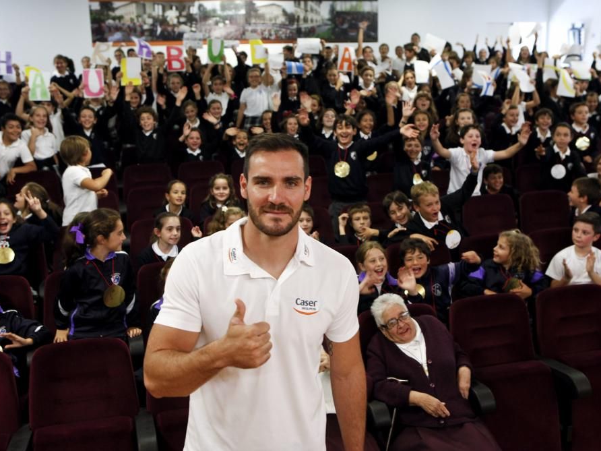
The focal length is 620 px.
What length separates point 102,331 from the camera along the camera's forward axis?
11.7 ft

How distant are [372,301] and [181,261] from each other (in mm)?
2312

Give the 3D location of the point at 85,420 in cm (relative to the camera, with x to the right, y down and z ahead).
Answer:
(-99, 90, 286)

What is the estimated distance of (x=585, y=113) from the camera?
23.1 ft

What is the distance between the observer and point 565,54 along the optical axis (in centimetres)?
1072

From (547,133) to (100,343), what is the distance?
211 inches

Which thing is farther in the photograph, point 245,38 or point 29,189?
point 245,38

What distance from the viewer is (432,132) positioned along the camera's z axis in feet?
18.0

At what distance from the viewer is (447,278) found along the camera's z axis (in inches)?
157

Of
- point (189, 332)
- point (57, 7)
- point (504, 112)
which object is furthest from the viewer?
point (57, 7)

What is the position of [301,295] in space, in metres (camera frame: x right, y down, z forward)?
(0.00, 0.17, 1.54)

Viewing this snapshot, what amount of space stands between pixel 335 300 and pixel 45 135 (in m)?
5.63

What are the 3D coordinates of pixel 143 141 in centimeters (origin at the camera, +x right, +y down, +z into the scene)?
(-172, -92, 681)

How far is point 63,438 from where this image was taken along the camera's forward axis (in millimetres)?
2637

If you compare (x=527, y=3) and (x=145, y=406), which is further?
(x=527, y=3)

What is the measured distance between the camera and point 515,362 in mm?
3351

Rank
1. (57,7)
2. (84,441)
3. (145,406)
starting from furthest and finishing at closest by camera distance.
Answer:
1. (57,7)
2. (145,406)
3. (84,441)

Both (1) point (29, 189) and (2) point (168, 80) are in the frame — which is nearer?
(1) point (29, 189)

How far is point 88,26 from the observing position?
1252 cm

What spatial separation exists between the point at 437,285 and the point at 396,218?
0.80 meters

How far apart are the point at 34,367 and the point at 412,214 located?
289cm

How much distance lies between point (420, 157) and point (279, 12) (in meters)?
8.60

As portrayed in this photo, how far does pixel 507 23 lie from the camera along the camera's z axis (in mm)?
14893
